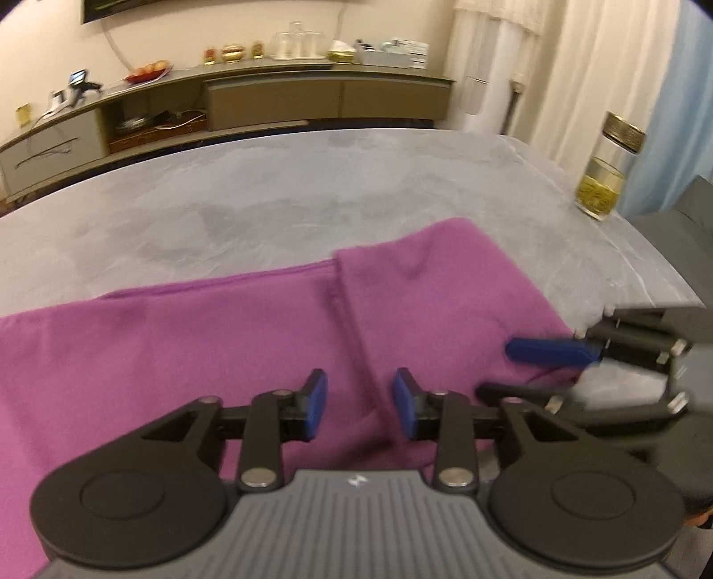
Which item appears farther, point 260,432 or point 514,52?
point 514,52

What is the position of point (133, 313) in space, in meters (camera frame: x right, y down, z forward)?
(-0.142, 0.006, 0.174)

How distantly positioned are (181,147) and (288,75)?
53.9cm

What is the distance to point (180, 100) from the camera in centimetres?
116.4

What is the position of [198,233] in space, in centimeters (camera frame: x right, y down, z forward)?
(-13.8, -6.1, 25.7)

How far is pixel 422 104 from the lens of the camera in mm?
1370

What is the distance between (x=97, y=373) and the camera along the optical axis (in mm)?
149

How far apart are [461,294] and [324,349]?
0.101 meters

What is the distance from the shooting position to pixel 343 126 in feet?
4.483

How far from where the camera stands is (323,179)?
1.096 feet

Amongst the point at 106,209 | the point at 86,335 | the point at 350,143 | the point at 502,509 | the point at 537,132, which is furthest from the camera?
the point at 537,132

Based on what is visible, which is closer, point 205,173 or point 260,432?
point 260,432

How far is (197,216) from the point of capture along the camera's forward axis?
273mm

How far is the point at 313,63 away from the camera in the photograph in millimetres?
1097

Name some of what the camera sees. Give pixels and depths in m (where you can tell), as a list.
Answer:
- dark chair [682,232]
- purple garment [223,348]: 0.177 m
- grey marbled table [312,187]: 0.321 m
- long sideboard [268,98]: 1.119 m
- gold lid [624,133]: 0.278 m

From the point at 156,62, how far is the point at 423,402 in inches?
66.35

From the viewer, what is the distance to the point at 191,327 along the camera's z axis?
18.0 cm

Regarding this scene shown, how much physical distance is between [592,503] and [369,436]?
11.2 cm
